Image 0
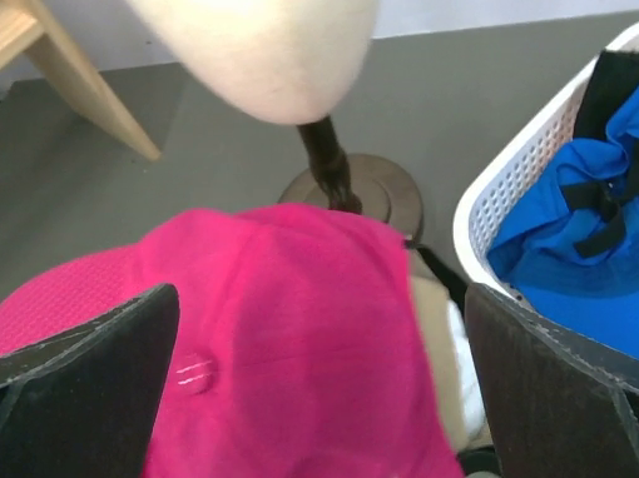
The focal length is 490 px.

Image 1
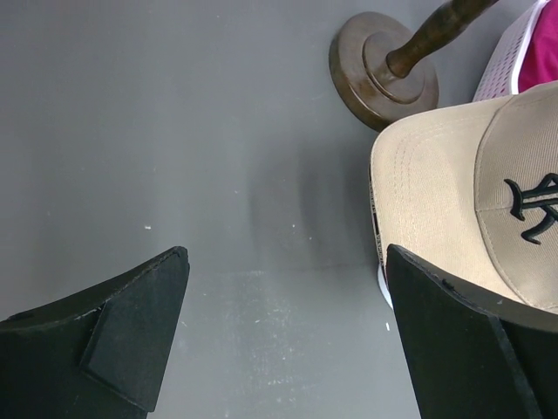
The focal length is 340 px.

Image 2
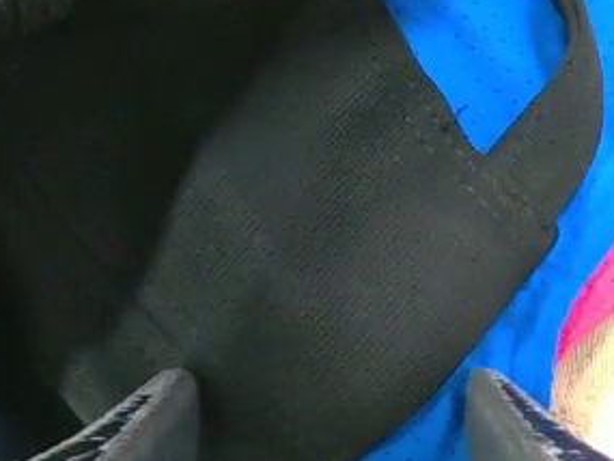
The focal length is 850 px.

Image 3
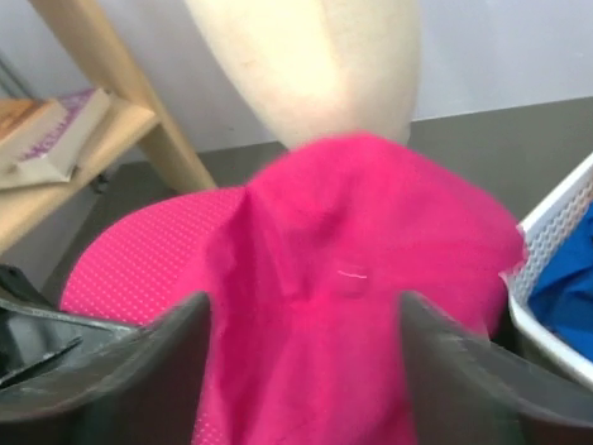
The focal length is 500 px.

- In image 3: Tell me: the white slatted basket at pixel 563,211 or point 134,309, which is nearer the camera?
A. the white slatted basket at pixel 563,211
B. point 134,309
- B
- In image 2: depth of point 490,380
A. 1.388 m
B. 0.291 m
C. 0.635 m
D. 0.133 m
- D
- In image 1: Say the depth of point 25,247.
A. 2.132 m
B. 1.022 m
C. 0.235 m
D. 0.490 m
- C
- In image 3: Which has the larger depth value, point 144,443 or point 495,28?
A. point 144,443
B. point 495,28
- B
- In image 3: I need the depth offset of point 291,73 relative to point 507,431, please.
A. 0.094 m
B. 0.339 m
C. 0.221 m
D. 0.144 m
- C
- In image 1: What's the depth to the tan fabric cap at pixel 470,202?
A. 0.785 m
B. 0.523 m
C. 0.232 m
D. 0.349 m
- C
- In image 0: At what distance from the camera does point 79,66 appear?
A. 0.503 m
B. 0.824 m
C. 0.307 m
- A
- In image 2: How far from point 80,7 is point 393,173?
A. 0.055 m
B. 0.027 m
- A
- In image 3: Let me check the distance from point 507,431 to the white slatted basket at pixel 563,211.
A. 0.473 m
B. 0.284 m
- A
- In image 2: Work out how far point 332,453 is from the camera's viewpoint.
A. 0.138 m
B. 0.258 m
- A
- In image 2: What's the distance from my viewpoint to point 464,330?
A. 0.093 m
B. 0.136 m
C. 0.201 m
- B
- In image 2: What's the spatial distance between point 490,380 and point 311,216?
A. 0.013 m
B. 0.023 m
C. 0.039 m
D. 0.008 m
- C
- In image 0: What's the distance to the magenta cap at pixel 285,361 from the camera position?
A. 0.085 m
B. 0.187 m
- B
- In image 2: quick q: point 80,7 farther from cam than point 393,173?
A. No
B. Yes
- A
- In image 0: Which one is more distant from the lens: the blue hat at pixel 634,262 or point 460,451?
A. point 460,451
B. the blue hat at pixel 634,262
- B
